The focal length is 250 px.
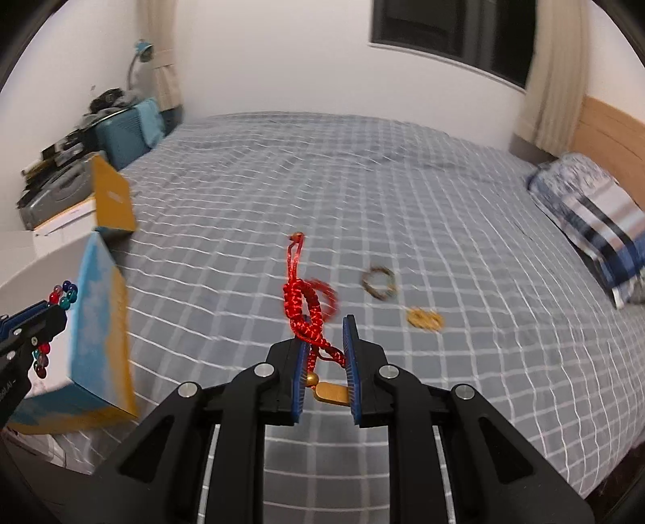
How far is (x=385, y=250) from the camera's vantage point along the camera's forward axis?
0.426 m

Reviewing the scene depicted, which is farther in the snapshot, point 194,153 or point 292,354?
point 194,153

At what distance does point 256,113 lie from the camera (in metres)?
0.984

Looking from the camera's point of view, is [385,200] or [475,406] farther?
[385,200]

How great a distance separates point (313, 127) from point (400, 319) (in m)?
0.874

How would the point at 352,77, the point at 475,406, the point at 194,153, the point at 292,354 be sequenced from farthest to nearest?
the point at 352,77 > the point at 194,153 > the point at 292,354 > the point at 475,406

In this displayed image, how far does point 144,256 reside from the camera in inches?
14.45

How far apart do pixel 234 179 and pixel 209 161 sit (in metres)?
0.210

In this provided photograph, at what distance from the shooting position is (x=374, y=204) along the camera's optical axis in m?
0.565

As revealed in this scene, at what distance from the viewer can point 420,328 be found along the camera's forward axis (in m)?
0.310

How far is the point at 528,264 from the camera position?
418 mm

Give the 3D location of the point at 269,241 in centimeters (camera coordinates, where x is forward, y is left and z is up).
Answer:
(42.5, 10.6, 3.7)

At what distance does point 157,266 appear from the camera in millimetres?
354

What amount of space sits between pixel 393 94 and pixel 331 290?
1.004 m

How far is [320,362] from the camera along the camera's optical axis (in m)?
0.270

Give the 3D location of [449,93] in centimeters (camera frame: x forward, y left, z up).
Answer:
(84.3, -54.6, 77.4)

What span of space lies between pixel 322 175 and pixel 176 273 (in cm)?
47.4

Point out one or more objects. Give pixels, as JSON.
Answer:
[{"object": "plaid pillow", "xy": [600, 217]}, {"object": "red knotted cord bracelet", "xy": [302, 306]}]
